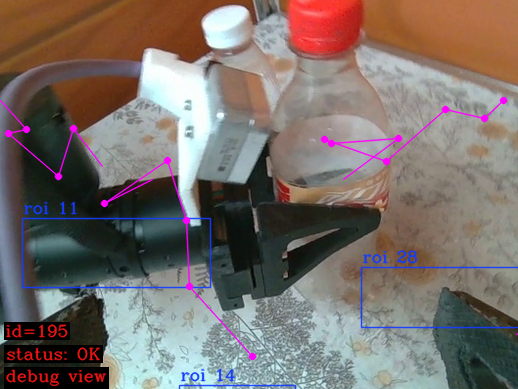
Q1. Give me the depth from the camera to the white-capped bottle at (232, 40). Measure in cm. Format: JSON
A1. {"value_cm": 30.3}

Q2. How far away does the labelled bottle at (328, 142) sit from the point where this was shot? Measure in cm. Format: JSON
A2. {"value_cm": 18.7}

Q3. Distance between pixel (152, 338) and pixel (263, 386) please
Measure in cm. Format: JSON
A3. {"value_cm": 11.5}

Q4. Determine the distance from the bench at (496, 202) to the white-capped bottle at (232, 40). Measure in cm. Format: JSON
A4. {"value_cm": 29.6}

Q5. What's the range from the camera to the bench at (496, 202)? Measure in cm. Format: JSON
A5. {"value_cm": 37.1}

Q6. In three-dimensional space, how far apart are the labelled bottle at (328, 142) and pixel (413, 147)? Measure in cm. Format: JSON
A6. {"value_cm": 29.2}

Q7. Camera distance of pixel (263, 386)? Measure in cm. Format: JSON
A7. {"value_cm": 31.2}

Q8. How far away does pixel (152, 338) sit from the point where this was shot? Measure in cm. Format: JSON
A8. {"value_cm": 36.0}

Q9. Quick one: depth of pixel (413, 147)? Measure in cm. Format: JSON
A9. {"value_cm": 43.8}

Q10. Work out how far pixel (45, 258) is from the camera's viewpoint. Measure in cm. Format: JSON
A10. {"value_cm": 20.4}

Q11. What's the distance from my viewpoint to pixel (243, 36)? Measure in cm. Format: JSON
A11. {"value_cm": 30.4}

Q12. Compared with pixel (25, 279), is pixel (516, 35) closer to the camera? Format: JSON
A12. {"value": false}

